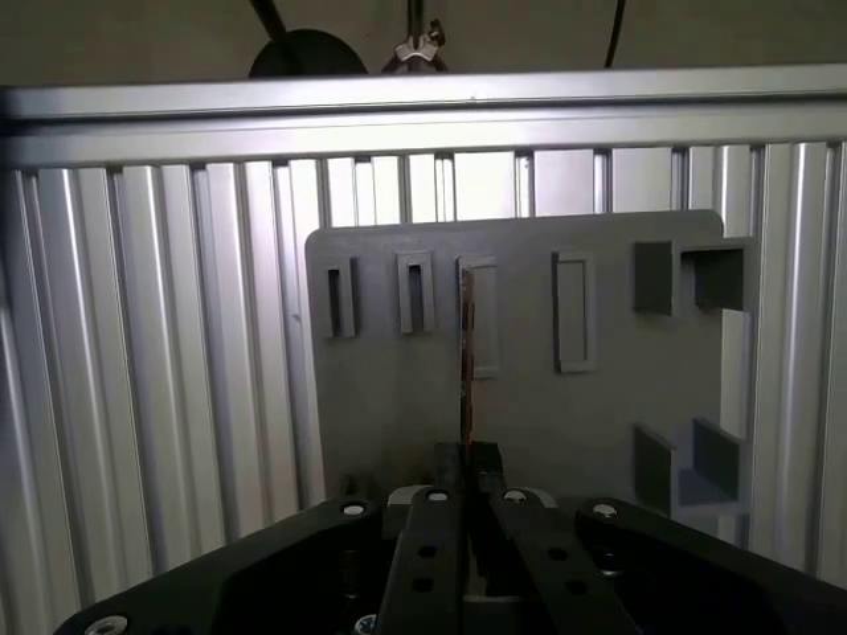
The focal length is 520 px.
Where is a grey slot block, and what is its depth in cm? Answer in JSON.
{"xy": [575, 283], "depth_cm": 25.0}
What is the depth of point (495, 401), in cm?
26.3
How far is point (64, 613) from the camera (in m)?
0.276
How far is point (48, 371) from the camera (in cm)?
26.1
